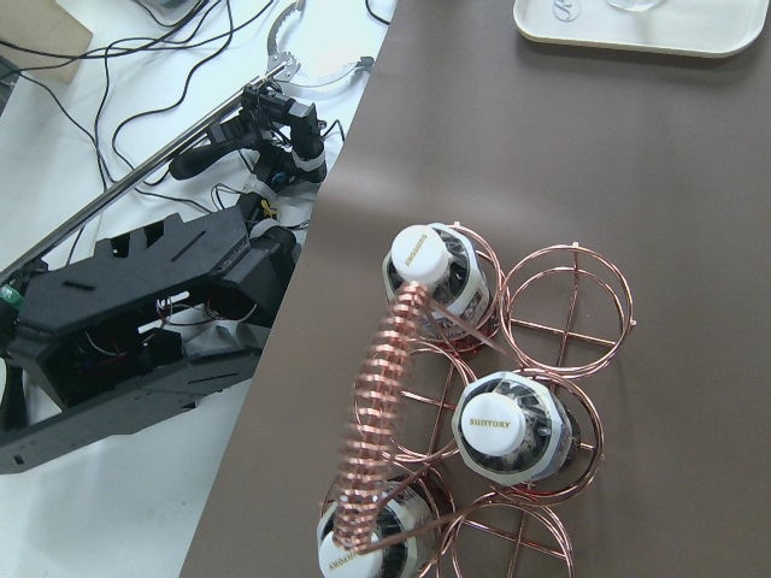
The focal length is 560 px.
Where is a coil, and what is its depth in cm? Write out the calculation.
Pixel: (368, 444)
Opposite edges: (354, 409), (396, 419)
Apparent size = sqrt((396 - 354)^2 + (419 - 409)^2) = 43 px
Actual size: about 2.3 cm
Distance from the camera = focal length * actual size / apparent size = 560 * 2.3 / 43 = 30.0 cm
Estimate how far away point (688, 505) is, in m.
0.42
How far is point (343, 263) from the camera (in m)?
0.56
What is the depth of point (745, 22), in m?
0.50
